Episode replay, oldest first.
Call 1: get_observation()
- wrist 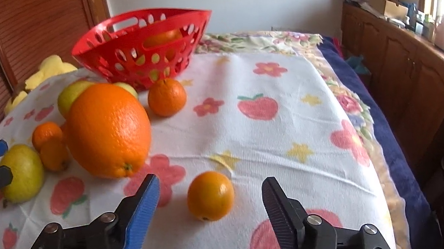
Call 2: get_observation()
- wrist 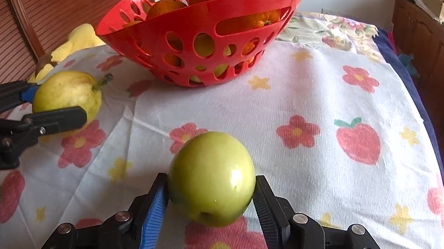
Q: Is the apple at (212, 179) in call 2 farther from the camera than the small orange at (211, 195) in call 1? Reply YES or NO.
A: NO
